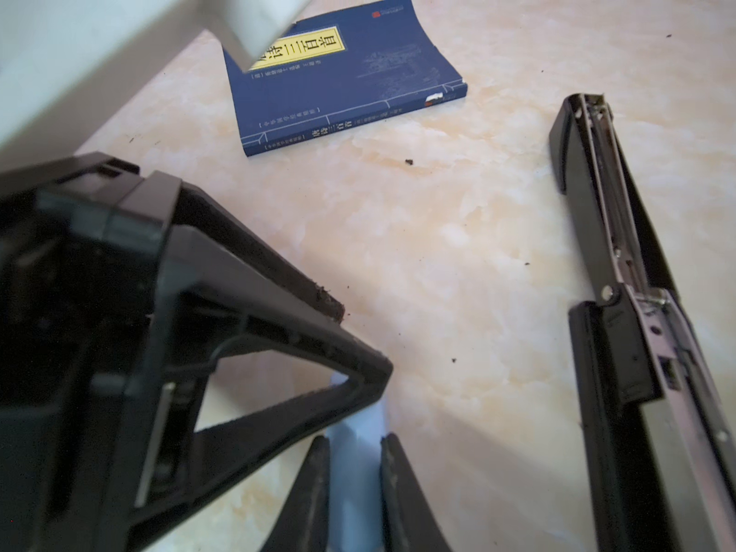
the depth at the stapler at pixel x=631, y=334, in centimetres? Roughly 12.3 cm
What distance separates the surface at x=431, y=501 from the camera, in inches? Roughly 4.7 in
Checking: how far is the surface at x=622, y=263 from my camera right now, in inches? Roughly 5.5 in
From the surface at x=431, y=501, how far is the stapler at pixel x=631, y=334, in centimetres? Roughly 9.7 cm
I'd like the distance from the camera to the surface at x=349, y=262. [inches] Roughly 7.1 in
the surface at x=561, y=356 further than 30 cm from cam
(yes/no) No
